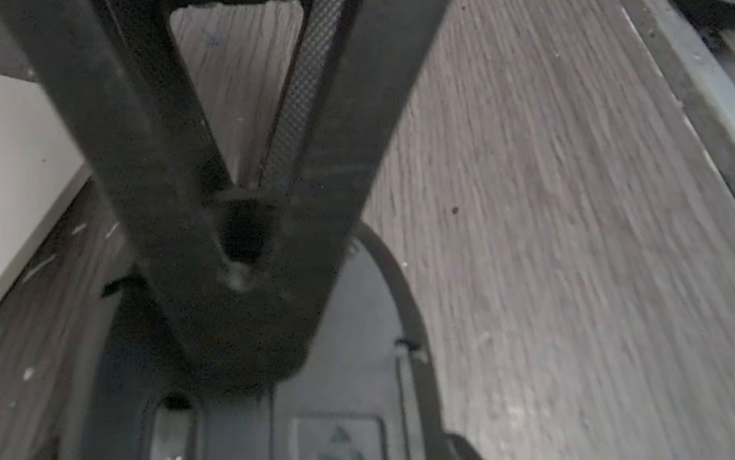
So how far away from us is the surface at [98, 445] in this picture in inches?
about 3.0 in

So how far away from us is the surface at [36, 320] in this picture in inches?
about 4.4 in

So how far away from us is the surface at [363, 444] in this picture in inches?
about 3.3 in

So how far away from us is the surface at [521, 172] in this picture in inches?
about 6.6 in

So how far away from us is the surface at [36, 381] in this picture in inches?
about 4.1 in

